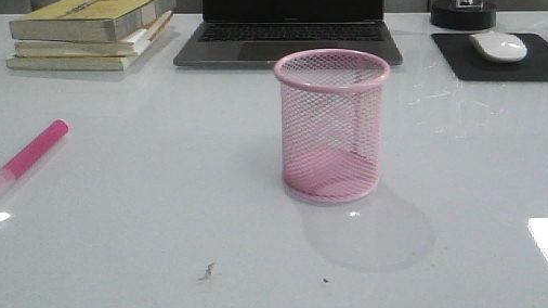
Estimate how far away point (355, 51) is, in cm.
44.3
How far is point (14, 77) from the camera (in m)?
0.675
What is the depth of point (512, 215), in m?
0.398
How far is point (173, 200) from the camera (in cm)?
41.9
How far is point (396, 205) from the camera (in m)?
0.412
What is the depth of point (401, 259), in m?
0.354
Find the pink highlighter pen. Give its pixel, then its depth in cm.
(57, 130), 50.4 cm
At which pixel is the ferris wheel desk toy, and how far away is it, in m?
(466, 9), 0.856 m
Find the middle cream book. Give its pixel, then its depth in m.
(134, 42), 0.704 m
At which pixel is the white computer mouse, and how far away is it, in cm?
(499, 47), 69.1 cm
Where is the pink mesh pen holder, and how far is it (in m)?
(331, 99), 0.381 m
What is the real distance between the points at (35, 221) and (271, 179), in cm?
18.1
